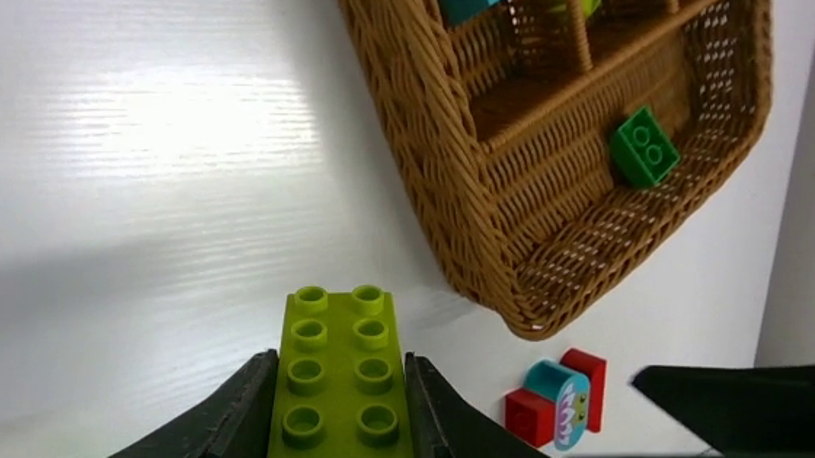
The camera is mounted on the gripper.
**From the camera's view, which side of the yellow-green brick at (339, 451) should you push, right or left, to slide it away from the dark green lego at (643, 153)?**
right

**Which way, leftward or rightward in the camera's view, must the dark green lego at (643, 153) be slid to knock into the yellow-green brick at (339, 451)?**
leftward

